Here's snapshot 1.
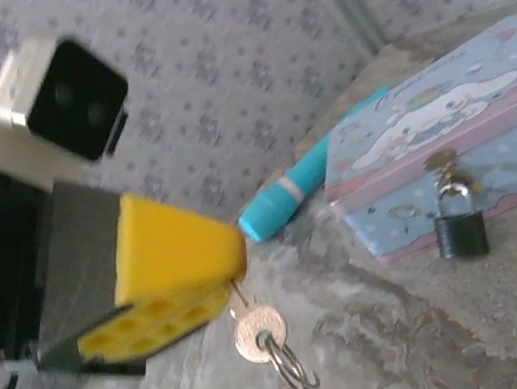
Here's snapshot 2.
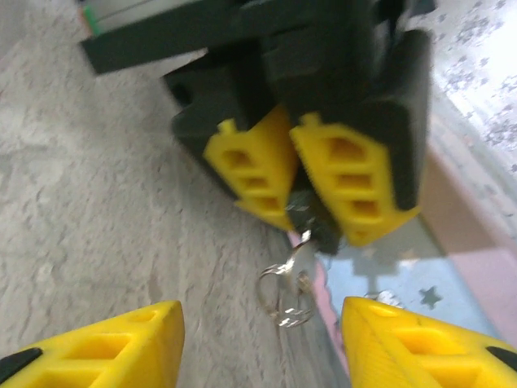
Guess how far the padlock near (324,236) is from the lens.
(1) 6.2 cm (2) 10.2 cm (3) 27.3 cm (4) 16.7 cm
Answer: (2)
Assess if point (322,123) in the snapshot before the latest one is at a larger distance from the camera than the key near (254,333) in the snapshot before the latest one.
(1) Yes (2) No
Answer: (1)
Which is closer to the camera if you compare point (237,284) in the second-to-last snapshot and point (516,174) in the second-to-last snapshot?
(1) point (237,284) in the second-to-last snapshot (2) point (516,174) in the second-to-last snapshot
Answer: (1)
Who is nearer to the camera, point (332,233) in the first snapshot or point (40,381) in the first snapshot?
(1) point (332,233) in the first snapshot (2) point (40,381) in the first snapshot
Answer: (1)
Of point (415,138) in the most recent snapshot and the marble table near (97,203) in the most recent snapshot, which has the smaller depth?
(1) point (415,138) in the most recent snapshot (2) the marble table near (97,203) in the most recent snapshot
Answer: (1)
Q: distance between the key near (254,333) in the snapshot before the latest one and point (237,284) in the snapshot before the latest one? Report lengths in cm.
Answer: 1.8 cm
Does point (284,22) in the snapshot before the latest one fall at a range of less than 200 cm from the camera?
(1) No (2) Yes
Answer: (2)
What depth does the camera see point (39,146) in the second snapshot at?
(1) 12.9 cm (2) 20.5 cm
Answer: (1)
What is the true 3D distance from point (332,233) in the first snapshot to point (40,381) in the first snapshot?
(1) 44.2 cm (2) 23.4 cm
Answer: (1)
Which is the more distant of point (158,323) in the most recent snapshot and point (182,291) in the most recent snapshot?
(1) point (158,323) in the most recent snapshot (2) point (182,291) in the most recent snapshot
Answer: (2)
